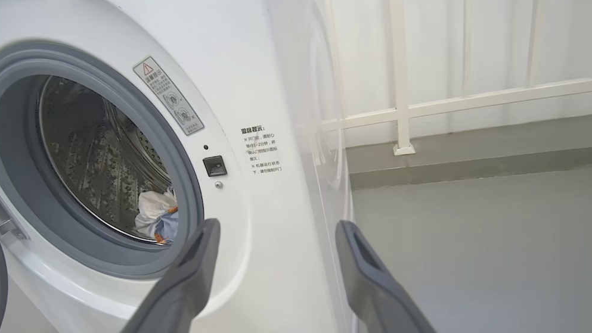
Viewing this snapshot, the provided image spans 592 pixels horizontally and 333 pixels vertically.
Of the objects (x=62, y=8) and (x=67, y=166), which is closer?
(x=62, y=8)

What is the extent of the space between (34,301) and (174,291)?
2.182 ft

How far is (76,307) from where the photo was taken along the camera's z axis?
0.457 metres

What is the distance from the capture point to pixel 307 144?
0.291 m

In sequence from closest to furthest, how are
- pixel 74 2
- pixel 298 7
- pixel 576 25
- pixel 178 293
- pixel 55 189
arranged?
pixel 178 293
pixel 74 2
pixel 298 7
pixel 55 189
pixel 576 25

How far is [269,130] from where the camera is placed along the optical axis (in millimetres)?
260

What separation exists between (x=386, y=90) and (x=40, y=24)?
0.964 metres

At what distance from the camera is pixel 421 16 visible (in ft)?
3.093

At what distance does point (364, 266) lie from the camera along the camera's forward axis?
3.23 inches

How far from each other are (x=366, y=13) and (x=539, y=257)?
804 mm

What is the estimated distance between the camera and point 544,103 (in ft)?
3.428

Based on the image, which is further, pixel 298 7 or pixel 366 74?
pixel 366 74

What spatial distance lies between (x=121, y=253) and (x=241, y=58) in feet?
1.301

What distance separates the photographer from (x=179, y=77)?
0.876 ft

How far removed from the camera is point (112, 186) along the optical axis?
0.588 m

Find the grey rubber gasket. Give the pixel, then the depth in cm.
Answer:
(9, 162), 36.9 cm

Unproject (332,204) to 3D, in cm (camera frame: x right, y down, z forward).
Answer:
(5.1, 5.2, 40.4)

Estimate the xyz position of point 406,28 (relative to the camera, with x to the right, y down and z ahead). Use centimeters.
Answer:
(34.9, -43.4, 96.1)
